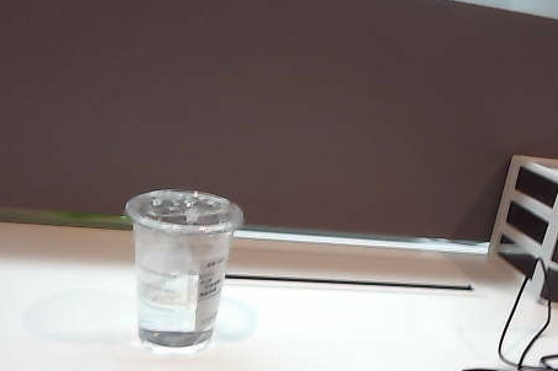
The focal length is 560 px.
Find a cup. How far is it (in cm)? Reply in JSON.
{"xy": [184, 227], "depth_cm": 44.1}
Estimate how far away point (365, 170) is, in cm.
76.7
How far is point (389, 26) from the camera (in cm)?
69.7
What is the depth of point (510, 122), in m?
0.776
